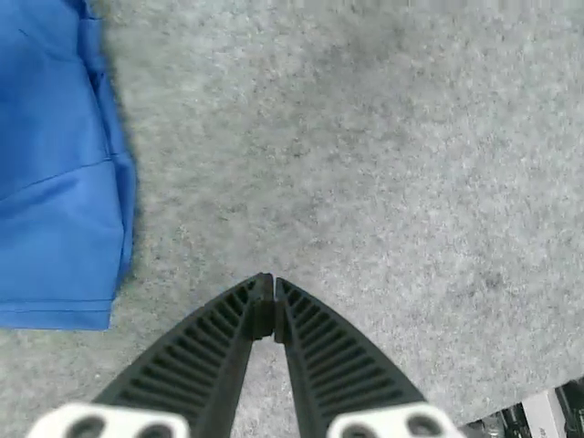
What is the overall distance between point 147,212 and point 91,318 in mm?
72

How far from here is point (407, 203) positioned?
289mm

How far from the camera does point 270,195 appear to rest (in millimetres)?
274

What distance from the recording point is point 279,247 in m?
0.279

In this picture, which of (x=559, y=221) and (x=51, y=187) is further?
(x=559, y=221)

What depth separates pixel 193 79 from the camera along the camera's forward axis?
259 millimetres

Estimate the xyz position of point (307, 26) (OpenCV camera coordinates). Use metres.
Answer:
(0.004, -0.124, 0.266)

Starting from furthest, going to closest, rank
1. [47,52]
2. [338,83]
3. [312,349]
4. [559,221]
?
[559,221] → [338,83] → [47,52] → [312,349]

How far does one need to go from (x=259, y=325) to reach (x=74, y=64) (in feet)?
0.659

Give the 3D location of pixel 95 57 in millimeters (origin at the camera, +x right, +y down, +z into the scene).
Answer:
(-121, -96, 243)

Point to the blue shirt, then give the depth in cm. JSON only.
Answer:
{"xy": [56, 182], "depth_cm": 23.7}

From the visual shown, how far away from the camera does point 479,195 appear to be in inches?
11.68

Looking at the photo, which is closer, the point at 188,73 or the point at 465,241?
the point at 188,73

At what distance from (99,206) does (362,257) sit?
17.2 centimetres

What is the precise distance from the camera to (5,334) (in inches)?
10.16

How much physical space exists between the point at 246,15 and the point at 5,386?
0.924 feet

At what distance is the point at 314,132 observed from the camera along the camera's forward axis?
10.79 inches

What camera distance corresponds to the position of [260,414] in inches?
11.34
